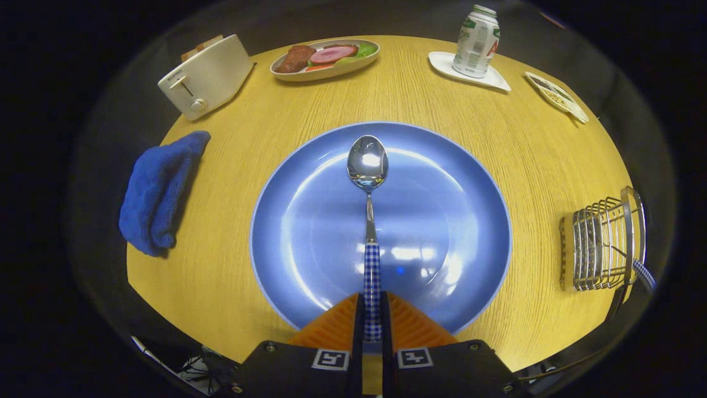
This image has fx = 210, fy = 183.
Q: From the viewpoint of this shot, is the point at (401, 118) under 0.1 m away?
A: Nope.
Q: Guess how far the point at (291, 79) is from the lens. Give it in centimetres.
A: 27.6 cm.
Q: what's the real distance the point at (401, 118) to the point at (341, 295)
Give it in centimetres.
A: 21.7 cm.
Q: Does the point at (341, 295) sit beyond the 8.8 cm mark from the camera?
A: Yep.
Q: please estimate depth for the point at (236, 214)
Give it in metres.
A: 0.191 m.
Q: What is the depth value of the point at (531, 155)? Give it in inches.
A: 7.0 in.
